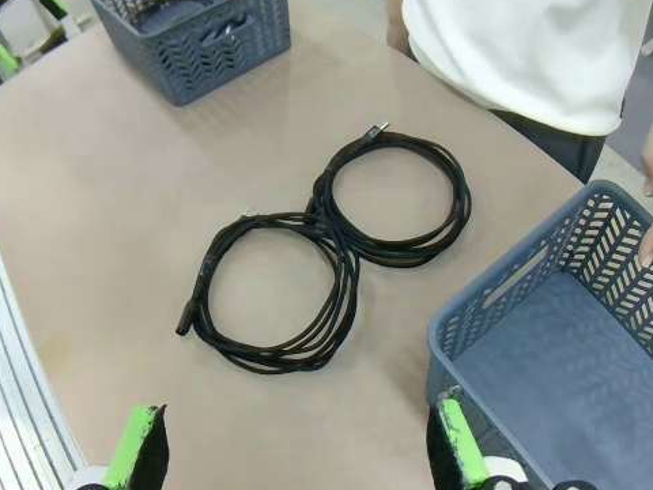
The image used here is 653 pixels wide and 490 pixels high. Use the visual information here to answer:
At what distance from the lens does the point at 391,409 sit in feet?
1.326

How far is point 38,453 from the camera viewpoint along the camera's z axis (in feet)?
1.714

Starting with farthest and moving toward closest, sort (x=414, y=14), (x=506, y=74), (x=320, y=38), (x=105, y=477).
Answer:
(x=320, y=38), (x=414, y=14), (x=506, y=74), (x=105, y=477)

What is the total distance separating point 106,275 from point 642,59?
105.17 inches

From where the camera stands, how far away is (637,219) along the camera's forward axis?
13.90 inches

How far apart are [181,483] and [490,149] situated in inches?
19.09

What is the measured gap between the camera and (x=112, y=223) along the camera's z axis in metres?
0.539

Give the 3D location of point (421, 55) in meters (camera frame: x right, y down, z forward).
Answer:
(0.130, -0.257, 0.627)

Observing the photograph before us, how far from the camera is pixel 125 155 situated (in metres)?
0.598

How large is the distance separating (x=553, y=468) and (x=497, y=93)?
42.0 cm

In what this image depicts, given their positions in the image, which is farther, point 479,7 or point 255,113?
point 255,113

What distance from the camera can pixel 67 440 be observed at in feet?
1.741

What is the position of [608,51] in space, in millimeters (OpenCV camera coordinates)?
(311, -215, 450)

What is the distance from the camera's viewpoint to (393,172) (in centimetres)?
54.6

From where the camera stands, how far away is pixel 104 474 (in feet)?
0.316

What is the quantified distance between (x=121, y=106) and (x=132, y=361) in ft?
1.300

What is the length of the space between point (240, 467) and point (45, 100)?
0.661 m

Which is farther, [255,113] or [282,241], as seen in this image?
[255,113]

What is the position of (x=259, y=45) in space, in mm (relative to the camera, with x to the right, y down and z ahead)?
(-90, -281, 649)

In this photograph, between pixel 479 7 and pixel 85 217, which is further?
pixel 85 217

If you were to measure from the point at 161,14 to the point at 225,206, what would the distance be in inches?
18.97

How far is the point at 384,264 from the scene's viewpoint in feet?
1.567

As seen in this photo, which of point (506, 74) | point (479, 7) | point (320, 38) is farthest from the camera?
point (320, 38)
